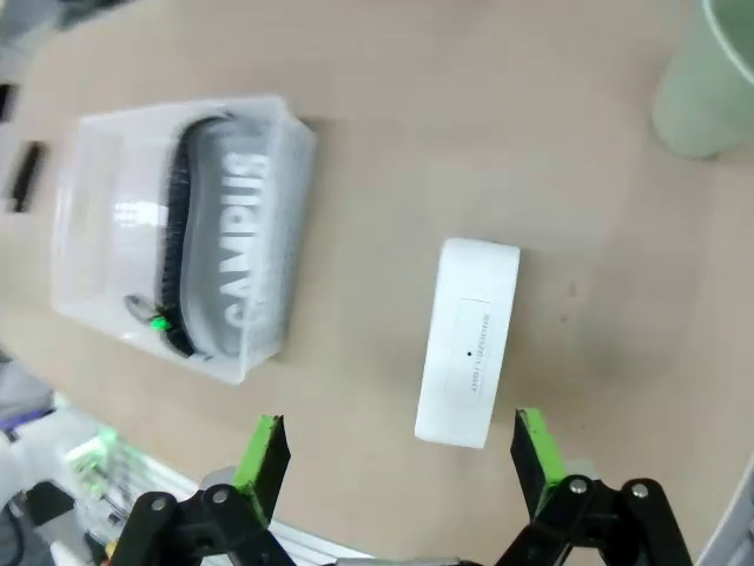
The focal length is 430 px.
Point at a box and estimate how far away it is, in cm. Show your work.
Pixel: (473, 341)
Opposite edges: (451, 445), (482, 241)
Apparent span = sqrt((482 - 451)**2 + (445 - 241)**2) = 206 px
Actual span ~ 13.1 cm
Depth = focal length * actual span / apparent span = 430 * 13.1 / 206 = 27.3 cm
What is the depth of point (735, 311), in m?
0.25
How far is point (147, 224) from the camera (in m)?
0.42
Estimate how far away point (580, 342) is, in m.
0.29
